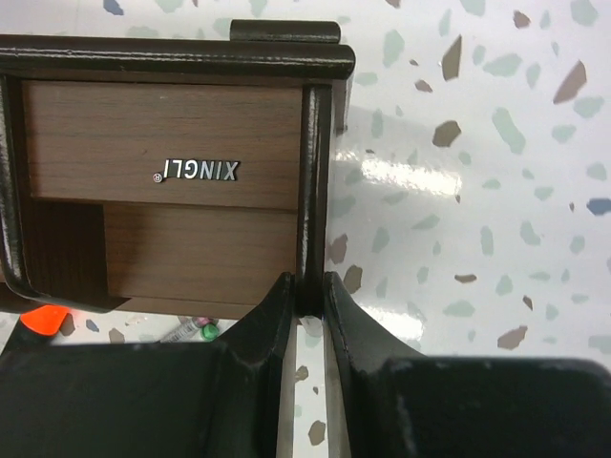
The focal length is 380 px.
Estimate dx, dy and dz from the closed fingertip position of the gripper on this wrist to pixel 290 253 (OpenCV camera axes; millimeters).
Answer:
(-9, -10, 19)

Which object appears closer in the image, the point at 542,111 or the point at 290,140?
the point at 290,140

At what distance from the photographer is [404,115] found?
0.784ft

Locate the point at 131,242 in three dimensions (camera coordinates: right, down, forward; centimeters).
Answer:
(-8.3, 0.4, 17.1)

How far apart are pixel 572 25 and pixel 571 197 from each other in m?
0.105

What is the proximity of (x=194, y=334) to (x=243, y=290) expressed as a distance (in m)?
0.122

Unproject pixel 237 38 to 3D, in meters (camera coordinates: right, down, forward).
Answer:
(-0.024, -0.062, 0.118)

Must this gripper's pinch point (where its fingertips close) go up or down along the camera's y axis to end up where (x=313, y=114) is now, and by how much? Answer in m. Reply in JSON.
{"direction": "up", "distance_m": 0.054}

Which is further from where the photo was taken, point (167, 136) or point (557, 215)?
point (557, 215)

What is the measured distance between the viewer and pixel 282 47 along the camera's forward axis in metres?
0.107

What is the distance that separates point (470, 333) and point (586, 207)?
0.364 feet

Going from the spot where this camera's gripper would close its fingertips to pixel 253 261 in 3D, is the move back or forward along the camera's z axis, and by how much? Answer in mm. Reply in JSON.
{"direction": "forward", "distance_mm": 20}

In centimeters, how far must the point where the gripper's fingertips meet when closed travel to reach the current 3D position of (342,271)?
10.9

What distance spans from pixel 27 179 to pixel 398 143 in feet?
0.641

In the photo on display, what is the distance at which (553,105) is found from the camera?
232 millimetres

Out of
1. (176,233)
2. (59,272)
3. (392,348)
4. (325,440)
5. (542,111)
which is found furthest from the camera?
(325,440)

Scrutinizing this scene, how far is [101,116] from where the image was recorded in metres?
0.121

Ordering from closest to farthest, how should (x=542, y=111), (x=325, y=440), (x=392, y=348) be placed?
(x=392, y=348) → (x=542, y=111) → (x=325, y=440)

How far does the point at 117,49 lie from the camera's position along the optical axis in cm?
11.0

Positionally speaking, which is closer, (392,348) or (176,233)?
(392,348)

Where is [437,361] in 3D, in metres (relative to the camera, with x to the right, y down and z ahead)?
(0.011, 0.011, 0.034)

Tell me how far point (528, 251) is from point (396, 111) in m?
0.127

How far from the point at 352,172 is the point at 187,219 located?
118mm

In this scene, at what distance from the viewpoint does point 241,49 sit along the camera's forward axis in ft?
0.355

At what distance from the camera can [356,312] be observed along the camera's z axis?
10.0 cm

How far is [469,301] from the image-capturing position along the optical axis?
254 millimetres

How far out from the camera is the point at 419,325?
0.258 m
